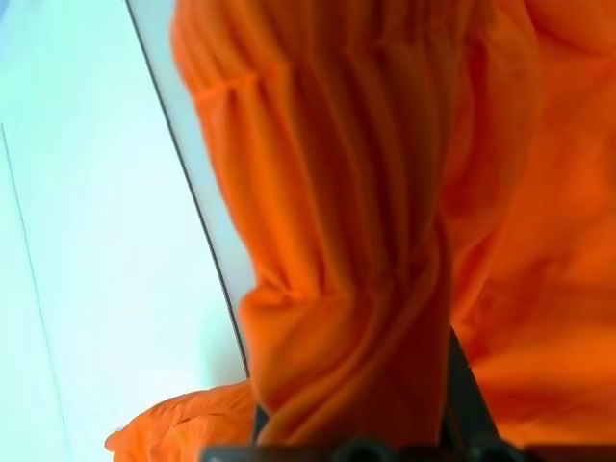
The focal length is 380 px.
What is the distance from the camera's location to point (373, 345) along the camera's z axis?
72 millimetres

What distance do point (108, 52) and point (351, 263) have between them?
0.499 m

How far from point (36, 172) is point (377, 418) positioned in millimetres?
658

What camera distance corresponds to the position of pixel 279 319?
3.15 inches

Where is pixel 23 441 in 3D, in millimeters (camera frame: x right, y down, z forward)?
(-352, 262, 470)

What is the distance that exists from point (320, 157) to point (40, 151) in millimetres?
628

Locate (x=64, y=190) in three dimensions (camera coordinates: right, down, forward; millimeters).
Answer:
(-329, -56, 515)

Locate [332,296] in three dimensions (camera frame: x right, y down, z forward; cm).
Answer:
(0.5, 1.3, 7.7)

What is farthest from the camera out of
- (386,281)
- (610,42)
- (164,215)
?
(164,215)

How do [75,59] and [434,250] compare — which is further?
[75,59]

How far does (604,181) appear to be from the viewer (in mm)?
145

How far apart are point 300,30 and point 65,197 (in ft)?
1.774

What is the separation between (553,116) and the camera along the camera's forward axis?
151 millimetres

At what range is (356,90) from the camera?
0.255 ft

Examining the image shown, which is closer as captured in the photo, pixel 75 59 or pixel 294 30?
pixel 294 30

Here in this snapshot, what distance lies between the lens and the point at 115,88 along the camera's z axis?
1.454ft

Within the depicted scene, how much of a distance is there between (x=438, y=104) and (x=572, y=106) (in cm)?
10.4

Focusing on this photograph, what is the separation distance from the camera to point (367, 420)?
68 millimetres

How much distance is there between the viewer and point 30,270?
1.829 feet

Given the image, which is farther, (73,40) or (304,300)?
(73,40)

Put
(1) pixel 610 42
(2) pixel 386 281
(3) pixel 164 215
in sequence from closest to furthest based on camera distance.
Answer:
(2) pixel 386 281, (1) pixel 610 42, (3) pixel 164 215

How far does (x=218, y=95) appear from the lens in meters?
0.084

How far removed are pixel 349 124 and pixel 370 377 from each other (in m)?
0.049
